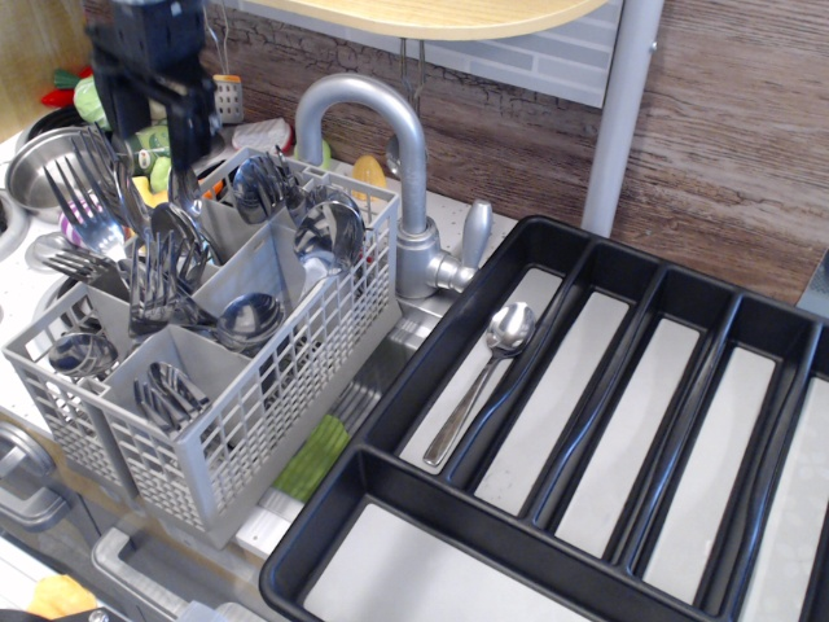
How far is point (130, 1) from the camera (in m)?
0.428
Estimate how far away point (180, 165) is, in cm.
49.7
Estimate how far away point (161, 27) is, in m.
0.452
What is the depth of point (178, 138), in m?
0.480
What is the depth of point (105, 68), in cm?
48.7
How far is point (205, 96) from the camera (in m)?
0.462
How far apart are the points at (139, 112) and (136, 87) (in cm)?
3.5
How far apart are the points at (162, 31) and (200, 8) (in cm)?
3.1
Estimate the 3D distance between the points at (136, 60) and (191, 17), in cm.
4.1
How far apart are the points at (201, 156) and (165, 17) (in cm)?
9.0
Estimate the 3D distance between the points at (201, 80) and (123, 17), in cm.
5.4
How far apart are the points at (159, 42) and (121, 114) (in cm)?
7.4
